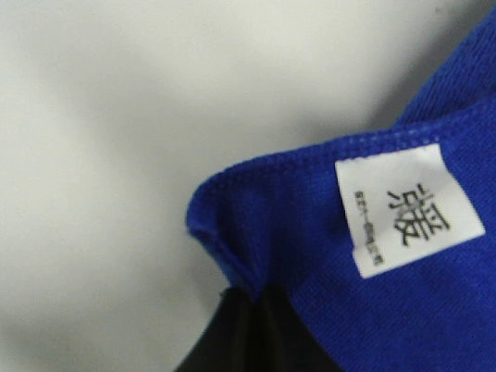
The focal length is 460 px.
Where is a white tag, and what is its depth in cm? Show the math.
Location: (407, 209)
Endpoints: (347, 222), (457, 182)
Span in pixels = sqrt((457 - 347)^2 + (222 - 182)^2) = 117 px
True span: about 4.0 cm
Distance = focal length * true span / span in pixels = 460 * 4.0 / 117 = 15.7 cm
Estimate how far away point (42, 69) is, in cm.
16.3
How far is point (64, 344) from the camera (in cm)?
15.6
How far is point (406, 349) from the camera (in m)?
0.148
